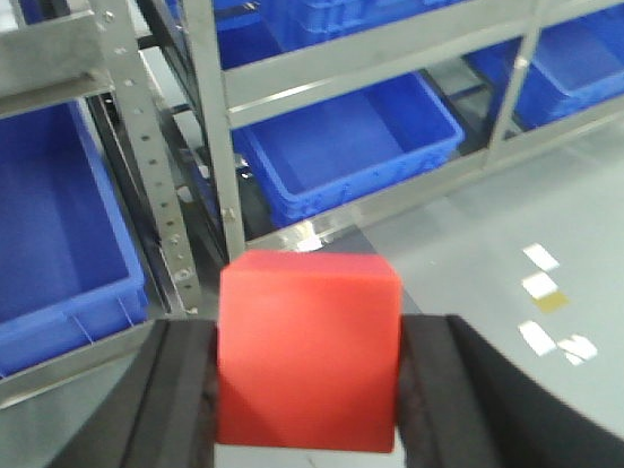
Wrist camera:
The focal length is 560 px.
Report the depth value at the red block seen at [308, 349]. Use millimeters. Leave out the unit.

106

how far the red block seen at [308, 349] from the shelf seen at [373, 68]
Use millimeters. Leave out the unit.

874

What depth would a depth sensor at the camera report for the shelf seen at [373, 68] (millimeters)? Leave out the unit.

921

Next: the point at [8, 365] or the point at [295, 242], which is closer to the camera?

point at [8, 365]

